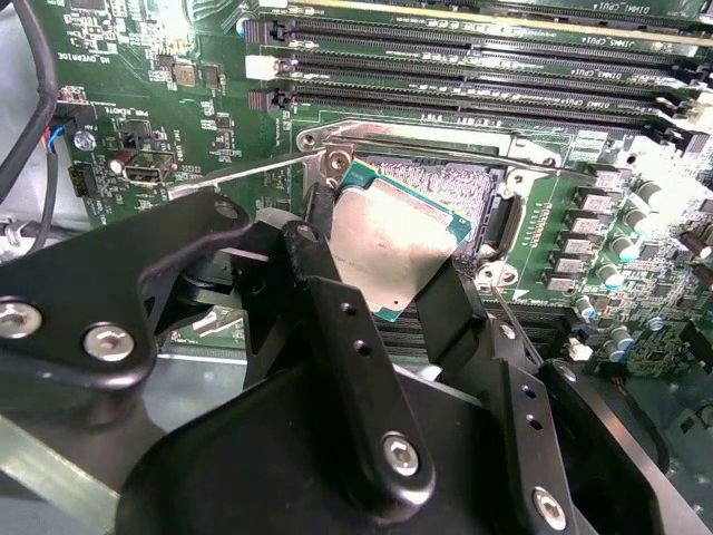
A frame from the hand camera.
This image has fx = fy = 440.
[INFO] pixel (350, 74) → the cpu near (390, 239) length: 6.0 cm
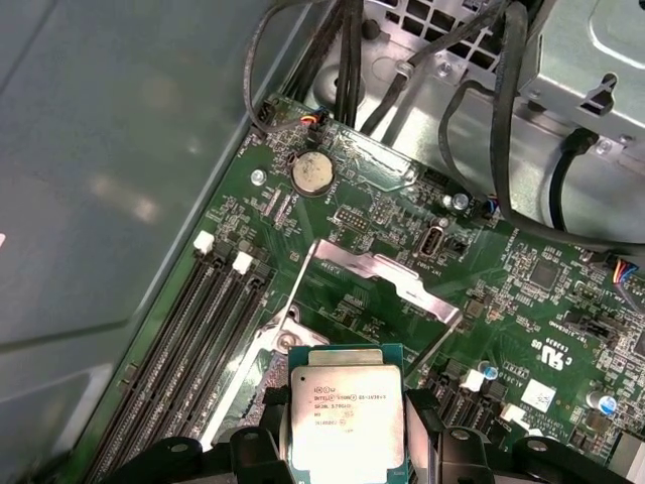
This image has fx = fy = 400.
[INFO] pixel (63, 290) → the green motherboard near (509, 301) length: 18.7 cm
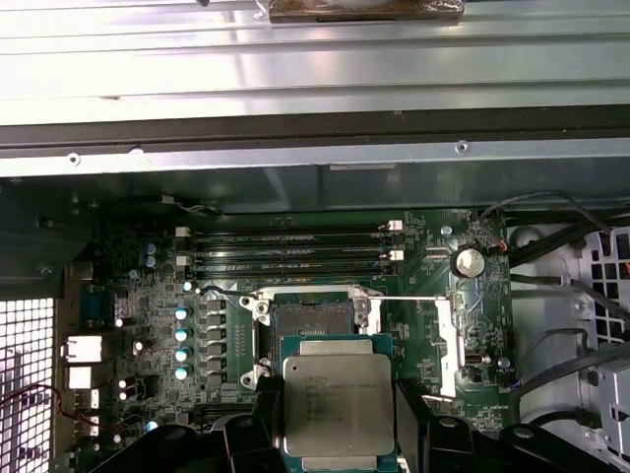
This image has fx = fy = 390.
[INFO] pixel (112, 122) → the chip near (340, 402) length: 13.2 cm
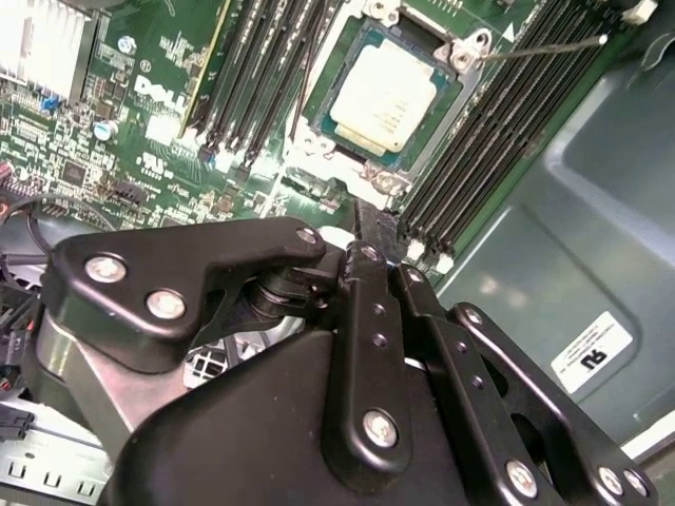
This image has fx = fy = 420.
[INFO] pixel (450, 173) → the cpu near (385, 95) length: 5.8 cm
